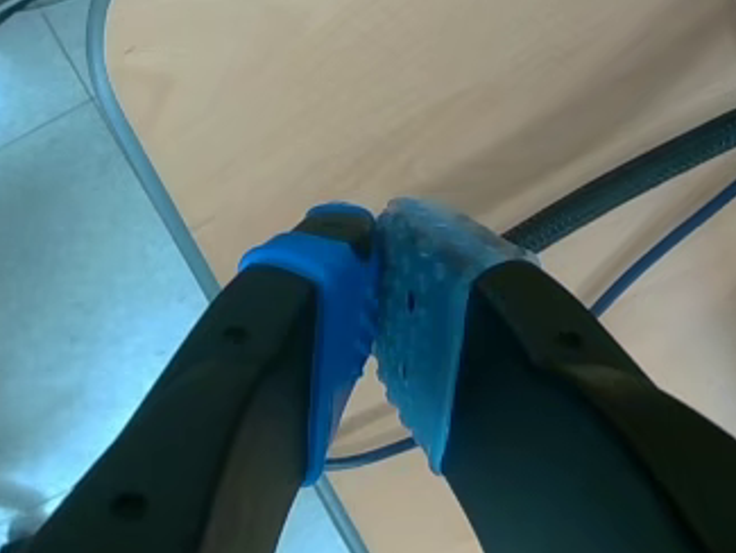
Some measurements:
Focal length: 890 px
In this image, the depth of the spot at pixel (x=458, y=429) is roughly 0.111m.
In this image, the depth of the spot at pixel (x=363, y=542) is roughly 0.417m.
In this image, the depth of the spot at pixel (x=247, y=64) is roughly 0.341m.
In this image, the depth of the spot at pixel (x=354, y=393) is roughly 0.393m.
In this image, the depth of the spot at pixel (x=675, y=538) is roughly 0.068m.
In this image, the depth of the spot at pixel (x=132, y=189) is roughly 1.073m.
